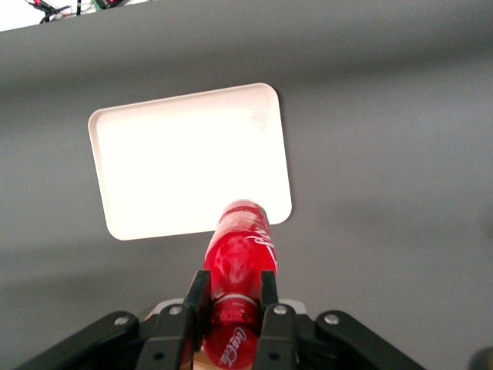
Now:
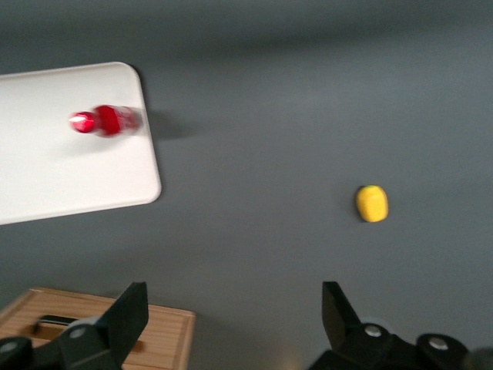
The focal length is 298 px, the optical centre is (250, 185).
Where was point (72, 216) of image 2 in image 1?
[202, 233]
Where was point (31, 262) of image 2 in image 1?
[160, 277]
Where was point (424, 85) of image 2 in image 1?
out of view
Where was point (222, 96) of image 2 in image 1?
[359, 114]
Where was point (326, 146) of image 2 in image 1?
[474, 165]
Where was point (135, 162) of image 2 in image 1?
[268, 181]
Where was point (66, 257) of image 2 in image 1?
[192, 275]
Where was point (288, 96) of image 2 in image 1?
[431, 113]
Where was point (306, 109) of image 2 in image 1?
[452, 125]
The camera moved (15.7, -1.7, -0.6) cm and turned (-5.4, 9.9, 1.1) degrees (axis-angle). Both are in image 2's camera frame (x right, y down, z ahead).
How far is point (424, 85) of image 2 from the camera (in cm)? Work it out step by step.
In image 1: out of view, so can't triangulate
Depth by eye: about 59.0 cm
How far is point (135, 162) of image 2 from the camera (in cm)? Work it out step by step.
In image 1: (268, 181)
Lens distortion: small
Without the rotation = (268, 181) rotated by (5.4, -9.9, -1.1) degrees = (216, 153)
Parallax in x = 216 - 135 = 81 px
Pixels from centre = 216 - 250 = -34 px
Depth = (focal length * move right - pixels from centre * move ahead) / parallax = (298 * 15.7 - (-34) * (-0.6)) / 81 = (4678.6 - 20.4) / 81 = 4658.2 / 81 = 57.5 cm
